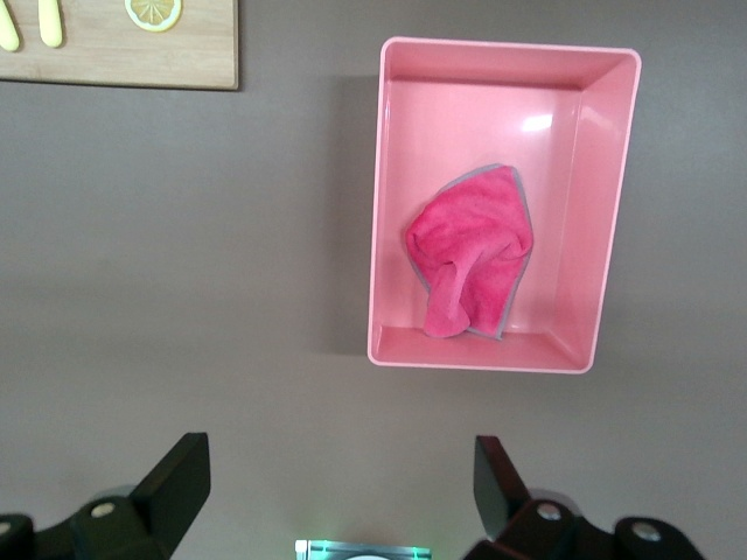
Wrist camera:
At what distance from the camera does the pale pink bin appear?
1: 245 mm
2: 517 mm
Answer:
2
How wide is the magenta cloth from the gripper's point of view?
1: 145 mm
2: 280 mm
Answer:
1
The pale pink bin — how wide is it in reality?
1: 261 mm
2: 375 mm
Answer:
1
what is distance of the magenta cloth to the camera
1: 532 mm
2: 985 mm
Answer:
1
